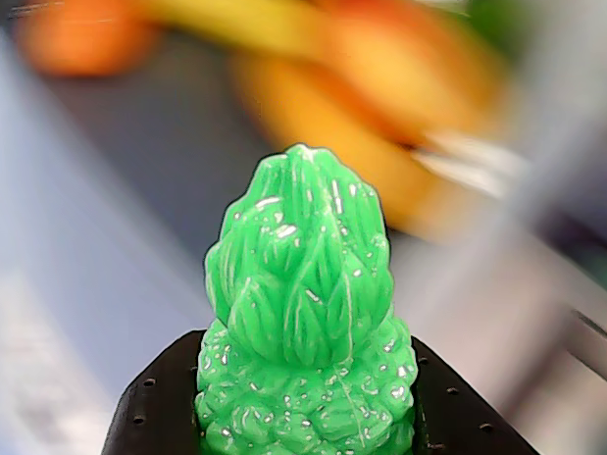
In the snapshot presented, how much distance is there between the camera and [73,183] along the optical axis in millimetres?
270

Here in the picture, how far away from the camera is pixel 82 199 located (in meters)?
0.269

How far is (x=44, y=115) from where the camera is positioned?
273 mm

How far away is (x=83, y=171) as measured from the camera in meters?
0.271

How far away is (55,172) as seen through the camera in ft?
0.889

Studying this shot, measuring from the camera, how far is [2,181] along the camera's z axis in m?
0.270

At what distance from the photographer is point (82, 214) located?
0.268 meters

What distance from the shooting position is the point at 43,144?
27.2 centimetres
